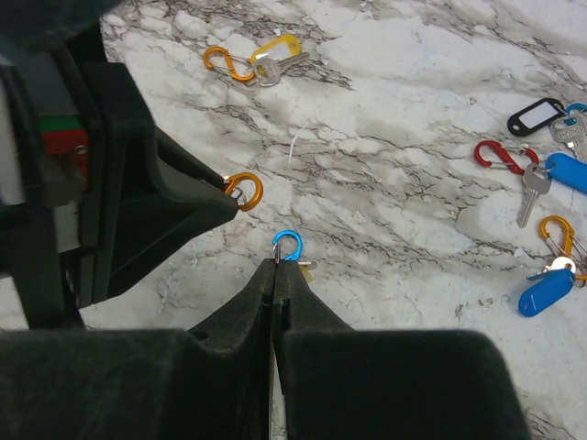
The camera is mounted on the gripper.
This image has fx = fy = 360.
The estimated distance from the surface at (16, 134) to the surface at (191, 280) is 21 centimeters.
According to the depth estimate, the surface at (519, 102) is 31 centimeters from the camera.
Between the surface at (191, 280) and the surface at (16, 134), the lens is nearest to the surface at (16, 134).
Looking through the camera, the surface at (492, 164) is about 29 centimeters away.
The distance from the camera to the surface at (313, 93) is 31 centimeters.
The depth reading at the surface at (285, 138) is 30 centimeters.
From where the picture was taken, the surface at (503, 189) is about 28 centimeters away.
